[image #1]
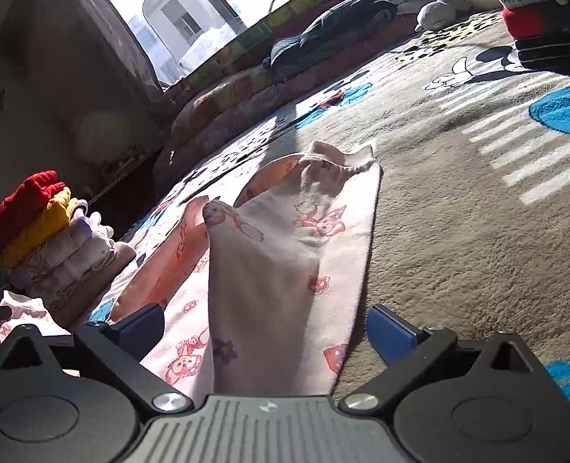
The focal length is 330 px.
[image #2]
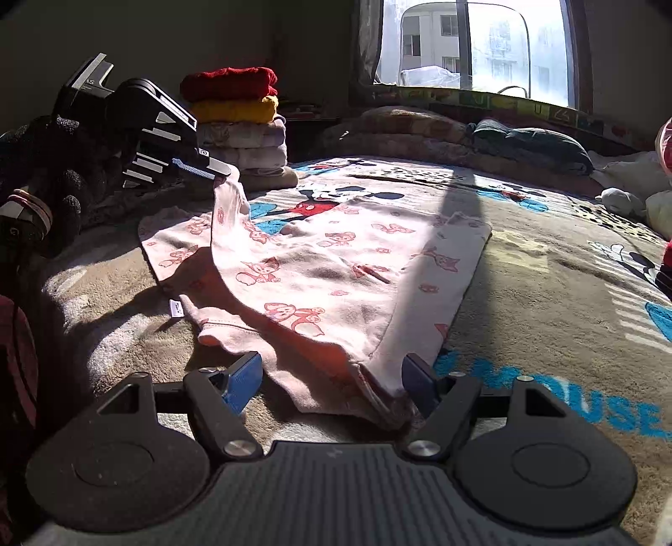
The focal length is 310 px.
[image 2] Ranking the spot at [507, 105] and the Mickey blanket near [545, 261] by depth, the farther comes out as the spot at [507, 105].
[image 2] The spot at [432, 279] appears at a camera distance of 25 centimeters.
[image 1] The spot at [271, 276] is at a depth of 18 centimeters.
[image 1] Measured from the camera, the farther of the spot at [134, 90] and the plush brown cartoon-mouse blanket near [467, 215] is the spot at [134, 90].
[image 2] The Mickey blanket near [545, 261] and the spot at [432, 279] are 19 centimeters apart.
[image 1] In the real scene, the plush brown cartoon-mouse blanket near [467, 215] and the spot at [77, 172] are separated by 238 centimeters, point to point.
